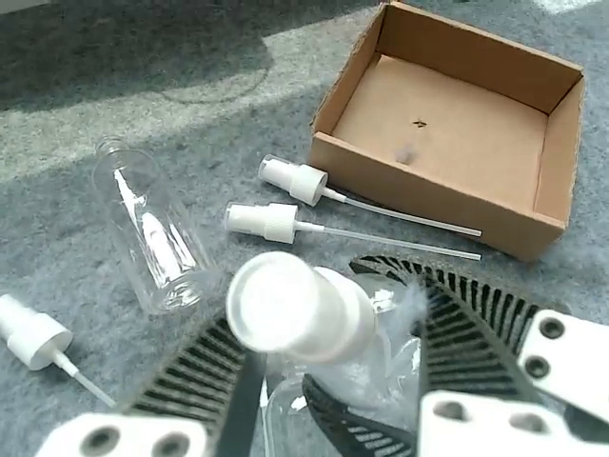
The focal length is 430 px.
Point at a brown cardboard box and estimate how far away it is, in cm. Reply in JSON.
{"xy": [446, 133], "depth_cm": 31.3}
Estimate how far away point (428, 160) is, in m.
0.299
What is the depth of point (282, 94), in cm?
32.1
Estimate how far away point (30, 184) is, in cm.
26.3
